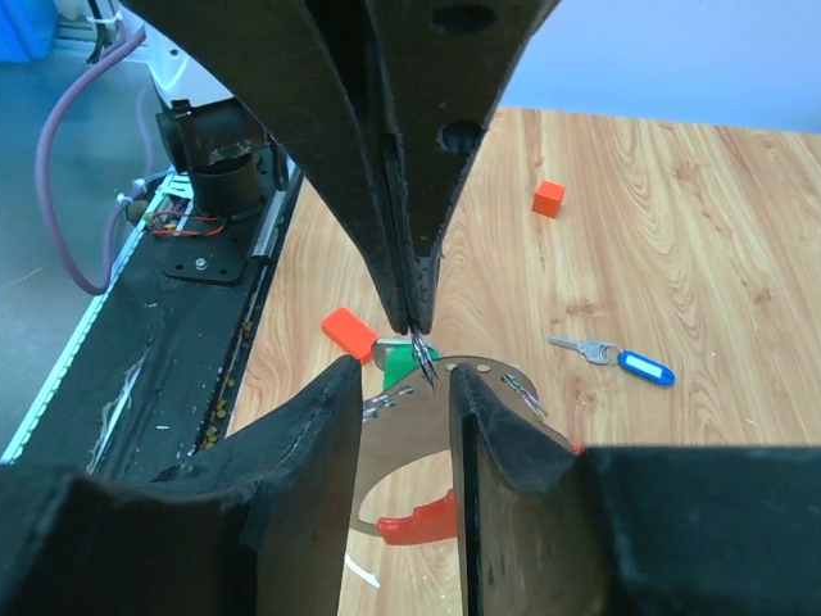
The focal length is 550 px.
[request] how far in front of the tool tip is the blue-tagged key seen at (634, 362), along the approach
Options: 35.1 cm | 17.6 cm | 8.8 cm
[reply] 17.6 cm
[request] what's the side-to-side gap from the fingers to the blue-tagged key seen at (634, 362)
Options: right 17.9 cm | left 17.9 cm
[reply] right 17.9 cm
